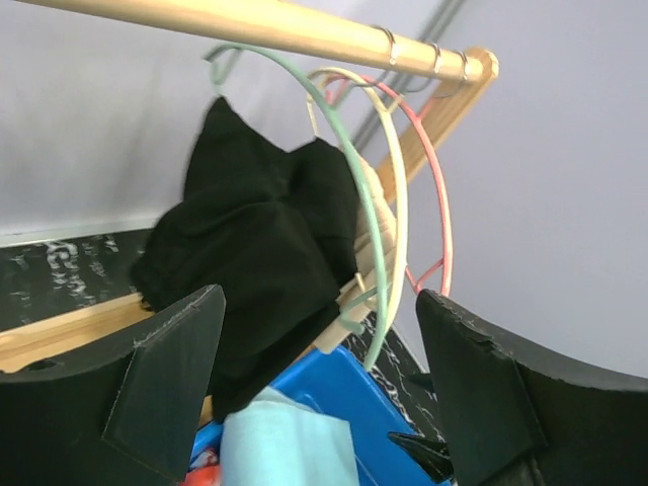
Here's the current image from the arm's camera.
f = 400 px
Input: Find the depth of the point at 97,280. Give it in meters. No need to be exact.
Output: 0.67 m
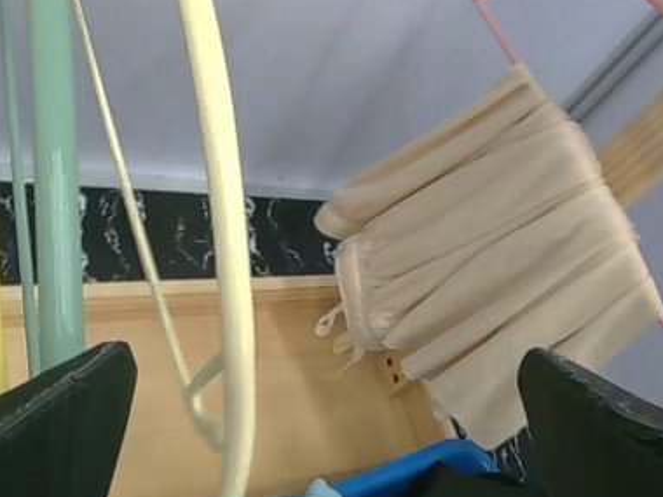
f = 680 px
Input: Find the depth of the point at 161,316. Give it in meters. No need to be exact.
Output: 0.66 m
